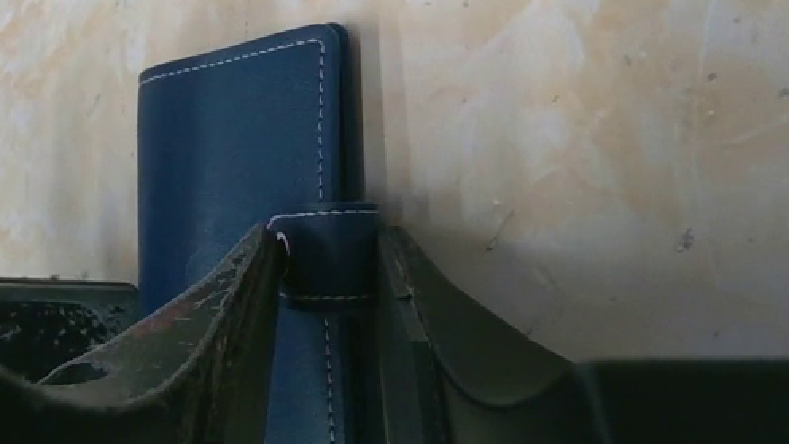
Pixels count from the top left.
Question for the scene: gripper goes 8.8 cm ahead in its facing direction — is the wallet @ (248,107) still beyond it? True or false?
false
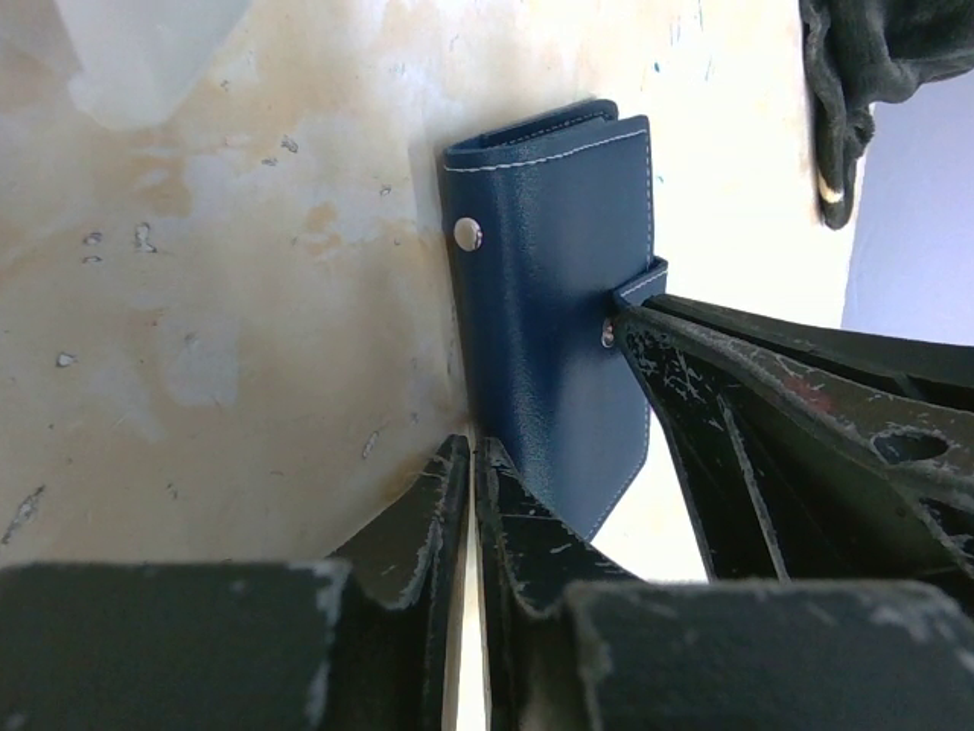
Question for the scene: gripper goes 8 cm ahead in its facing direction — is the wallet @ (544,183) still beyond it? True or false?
false
